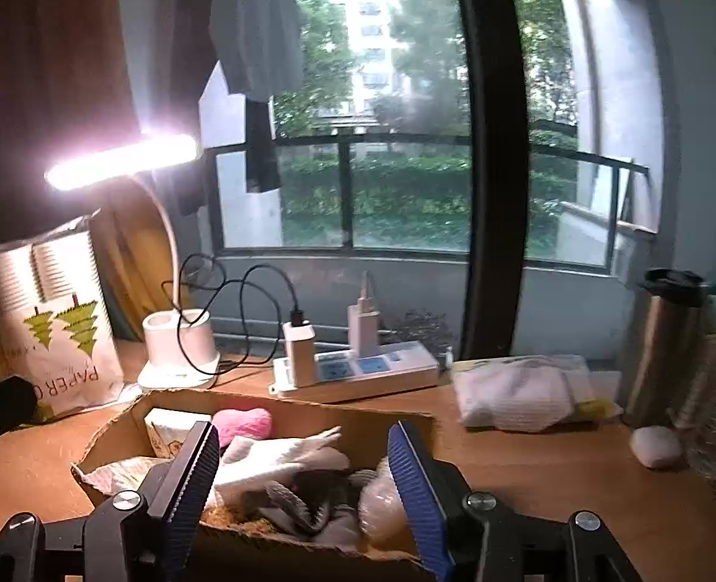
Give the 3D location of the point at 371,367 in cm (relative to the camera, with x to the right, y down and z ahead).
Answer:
(1.6, 8.7, 42.9)

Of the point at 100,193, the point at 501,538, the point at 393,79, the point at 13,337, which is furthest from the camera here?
the point at 393,79

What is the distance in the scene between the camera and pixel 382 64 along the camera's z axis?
1.573 feet

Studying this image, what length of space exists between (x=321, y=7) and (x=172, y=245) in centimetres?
42.1

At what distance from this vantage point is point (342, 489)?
0.248 metres

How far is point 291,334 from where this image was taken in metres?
0.385

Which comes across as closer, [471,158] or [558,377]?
[558,377]

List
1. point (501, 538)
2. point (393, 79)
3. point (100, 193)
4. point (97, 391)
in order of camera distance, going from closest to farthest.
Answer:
point (501, 538)
point (97, 391)
point (100, 193)
point (393, 79)

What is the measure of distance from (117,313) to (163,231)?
7.00 inches

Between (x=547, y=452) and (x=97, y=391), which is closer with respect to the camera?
(x=547, y=452)

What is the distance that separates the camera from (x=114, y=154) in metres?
0.267

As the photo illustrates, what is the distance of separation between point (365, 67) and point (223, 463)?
0.528 m

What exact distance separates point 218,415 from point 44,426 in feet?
0.836

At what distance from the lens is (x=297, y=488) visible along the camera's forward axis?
23.6cm

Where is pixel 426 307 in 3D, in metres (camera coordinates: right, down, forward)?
(0.108, 0.024, 0.590)

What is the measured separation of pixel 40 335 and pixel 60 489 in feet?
0.551

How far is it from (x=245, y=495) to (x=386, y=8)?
2.025 ft

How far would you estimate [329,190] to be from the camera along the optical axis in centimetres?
55.1

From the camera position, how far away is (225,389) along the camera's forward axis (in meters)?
0.425

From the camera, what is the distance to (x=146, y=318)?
0.441 meters

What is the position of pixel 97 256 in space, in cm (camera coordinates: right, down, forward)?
(-35.7, -5.6, 43.4)

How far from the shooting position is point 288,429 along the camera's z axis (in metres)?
0.292

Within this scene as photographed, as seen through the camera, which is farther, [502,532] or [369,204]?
[369,204]
